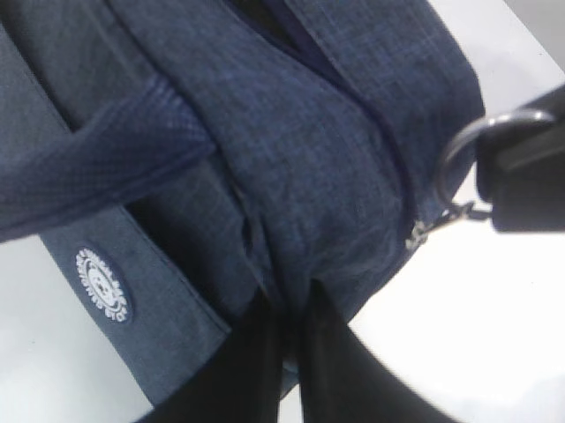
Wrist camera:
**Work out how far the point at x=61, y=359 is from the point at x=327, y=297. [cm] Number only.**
17.9

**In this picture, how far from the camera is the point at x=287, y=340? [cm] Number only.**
10.3

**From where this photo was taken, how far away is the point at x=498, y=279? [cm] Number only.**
35.5

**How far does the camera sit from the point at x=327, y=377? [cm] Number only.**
7.3

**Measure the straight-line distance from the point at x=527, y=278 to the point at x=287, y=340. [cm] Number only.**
33.5

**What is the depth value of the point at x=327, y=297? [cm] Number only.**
10.5

